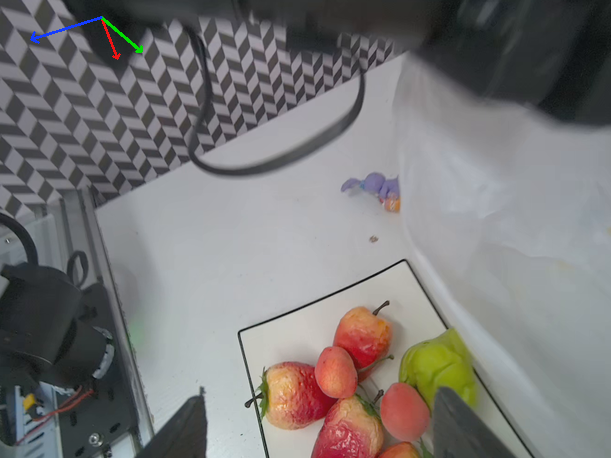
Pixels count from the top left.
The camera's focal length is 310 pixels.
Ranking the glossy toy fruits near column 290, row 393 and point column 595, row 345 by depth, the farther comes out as point column 595, row 345.
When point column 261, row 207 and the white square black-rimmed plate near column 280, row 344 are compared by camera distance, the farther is point column 261, row 207.
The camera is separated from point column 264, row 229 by 44cm.
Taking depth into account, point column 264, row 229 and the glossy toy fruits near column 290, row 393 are 22cm apart.
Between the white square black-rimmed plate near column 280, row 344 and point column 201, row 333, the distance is 10cm.
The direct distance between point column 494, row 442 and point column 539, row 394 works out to 32cm.
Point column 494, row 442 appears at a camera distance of 7cm.
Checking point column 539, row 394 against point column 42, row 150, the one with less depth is point column 539, row 394.
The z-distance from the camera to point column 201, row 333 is 37cm.
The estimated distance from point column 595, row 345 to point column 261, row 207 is 41cm.
